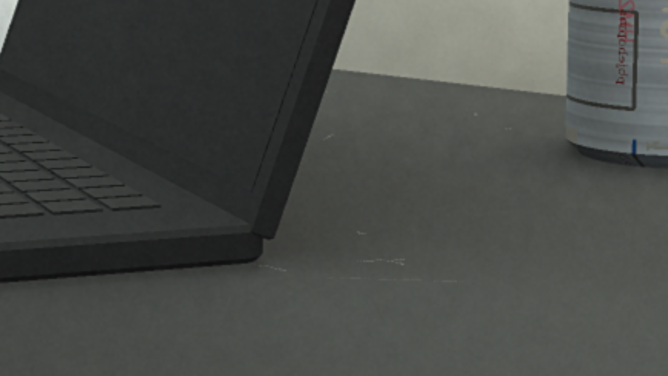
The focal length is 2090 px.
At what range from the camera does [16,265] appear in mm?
609

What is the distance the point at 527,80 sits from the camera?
1051 millimetres

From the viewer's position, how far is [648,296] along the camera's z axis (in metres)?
0.603

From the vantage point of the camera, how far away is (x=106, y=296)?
0.595 m

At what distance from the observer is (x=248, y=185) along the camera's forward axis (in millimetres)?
647

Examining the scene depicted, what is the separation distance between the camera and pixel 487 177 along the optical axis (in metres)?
0.790

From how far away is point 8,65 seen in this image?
0.920m

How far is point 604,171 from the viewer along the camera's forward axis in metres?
0.806
